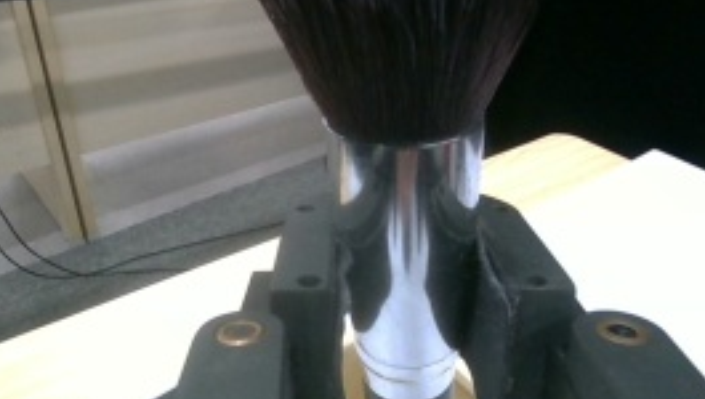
**Could you estimate how far the brush located at (405, 86) is from the camera? I need it in mm. No need to be exact. Digits only.**
71

**Is the spot at pixel (9, 315) set back farther from the camera than the spot at pixel (365, 38)? True or false?**
True

**Is the gap between the camera and the spot at pixel (403, 349) smaller than 150 millimeters? True or false?**
True

**Give me the depth of the spot at pixel (549, 206). I need it in mm. No need to be exact. Digits only.**
471

